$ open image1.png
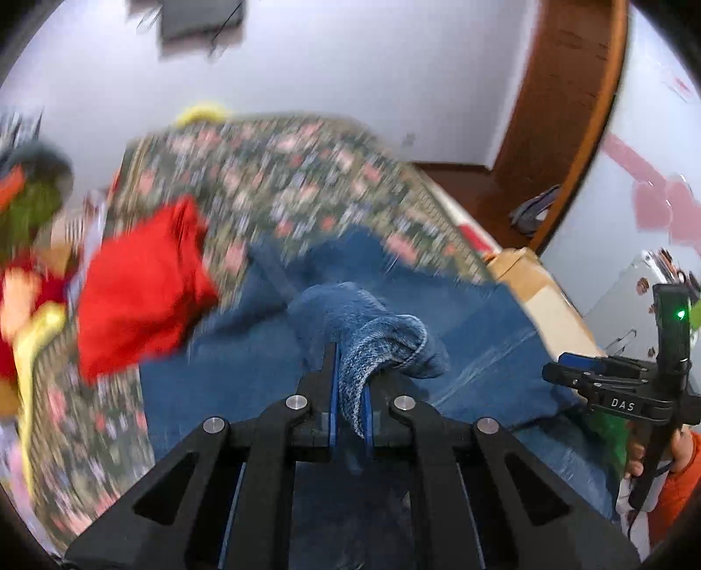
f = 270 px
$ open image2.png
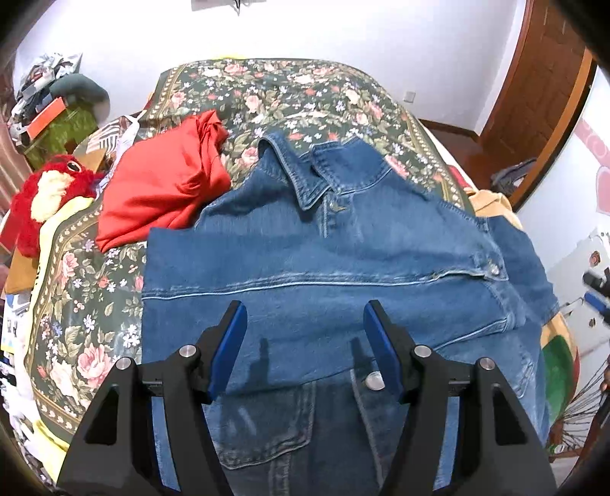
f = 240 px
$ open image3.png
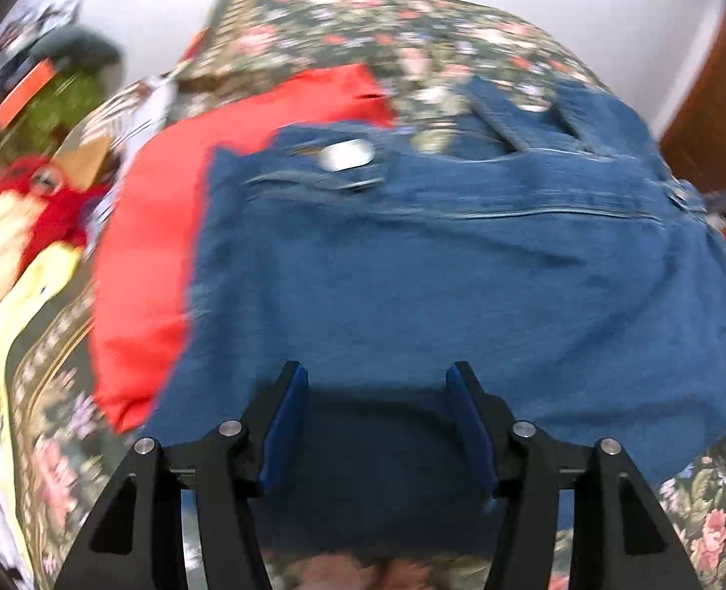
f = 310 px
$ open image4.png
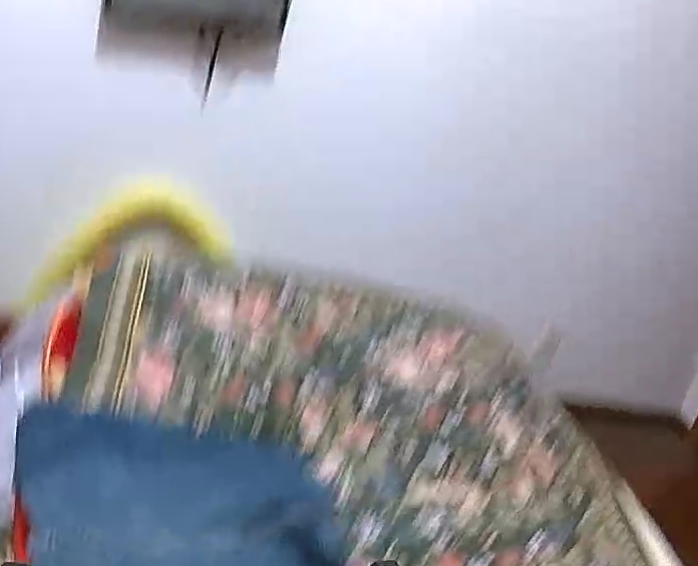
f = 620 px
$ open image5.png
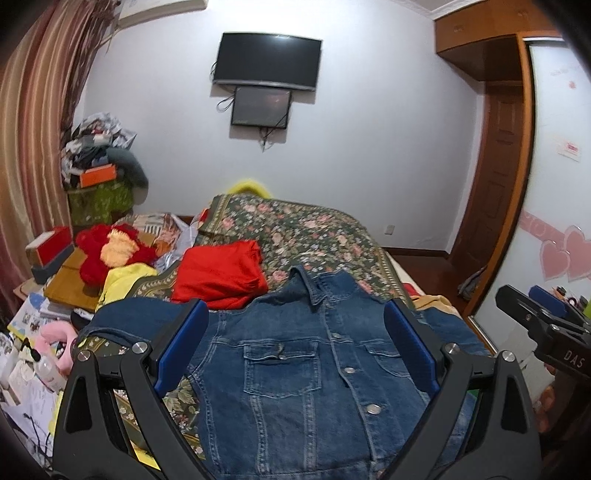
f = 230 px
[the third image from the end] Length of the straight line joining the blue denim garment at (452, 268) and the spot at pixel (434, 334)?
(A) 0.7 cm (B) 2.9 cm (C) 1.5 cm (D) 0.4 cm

(B)

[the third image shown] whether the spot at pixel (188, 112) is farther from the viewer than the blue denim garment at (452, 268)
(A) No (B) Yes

(B)

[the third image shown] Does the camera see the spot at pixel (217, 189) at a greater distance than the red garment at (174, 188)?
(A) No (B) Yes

(A)

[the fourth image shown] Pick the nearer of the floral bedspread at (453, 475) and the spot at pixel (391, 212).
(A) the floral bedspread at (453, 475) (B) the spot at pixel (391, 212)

(A)

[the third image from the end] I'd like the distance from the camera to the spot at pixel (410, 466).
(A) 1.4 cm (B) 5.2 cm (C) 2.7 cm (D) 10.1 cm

(D)

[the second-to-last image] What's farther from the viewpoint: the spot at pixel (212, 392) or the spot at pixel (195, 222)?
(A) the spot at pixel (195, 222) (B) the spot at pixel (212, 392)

(A)

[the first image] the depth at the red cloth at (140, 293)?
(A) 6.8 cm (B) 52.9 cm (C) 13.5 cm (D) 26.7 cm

(D)

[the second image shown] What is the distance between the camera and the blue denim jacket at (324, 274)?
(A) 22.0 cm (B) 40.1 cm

(A)

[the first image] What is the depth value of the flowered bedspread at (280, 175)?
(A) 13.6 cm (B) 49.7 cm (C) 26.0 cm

(B)

